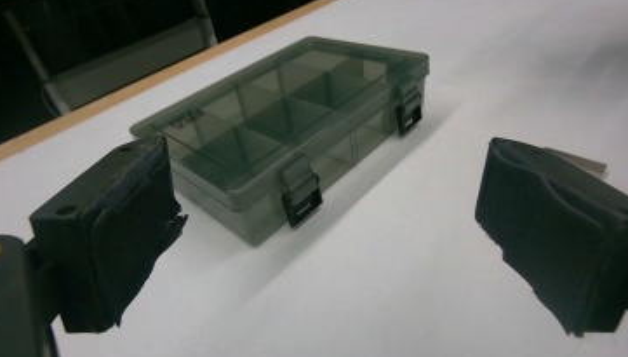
Which has the larger distance to the camera, the spot at [207, 127] or the spot at [300, 249]? The spot at [207, 127].
Check: the spot at [173, 260] nearer than 500 millimetres to camera? (yes/no) Yes.
Check the photo: how much farther is the spot at [87, 94] than the spot at [314, 98]? I need it in mm. A rough figure will do. Don't use digits. One thousand two hundred fifty-two millimetres.
how far is the spot at [314, 98] from the spot at [87, 94] in real life
I need it in mm. A rough figure will do. Don't use digits. One thousand six hundred nine millimetres.
